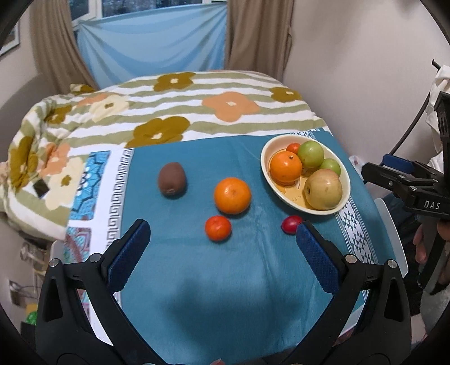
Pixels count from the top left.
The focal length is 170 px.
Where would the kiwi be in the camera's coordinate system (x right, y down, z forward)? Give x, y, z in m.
(-0.084, 0.008, 0.275)
